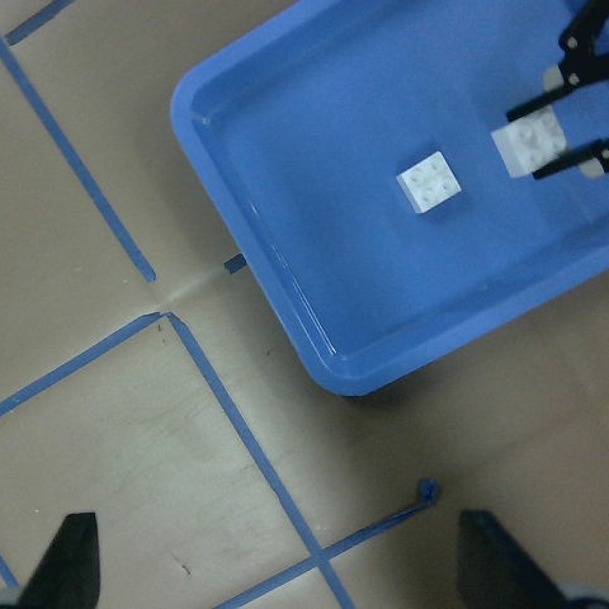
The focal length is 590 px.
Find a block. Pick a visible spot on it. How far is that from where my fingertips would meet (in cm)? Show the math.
Where the fingertips would meet: at (280, 517), depth ~ 16.0 cm
Block: at (428, 183), depth ~ 44.5 cm
Forward = object depth - fingertip depth = 44.5 - 16.0 = 28.5 cm
Right of the fingertips ~ 13.3 cm
Down from the fingertips ~ -15.0 cm
Total distance = sqrt(forward**2 + right**2 + down**2) = sqrt(28.5**2 + 13.3**2 + (-15.0)**2) = 34.8 cm
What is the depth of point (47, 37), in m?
0.472
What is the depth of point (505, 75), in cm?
44.4
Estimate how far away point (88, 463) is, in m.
0.492
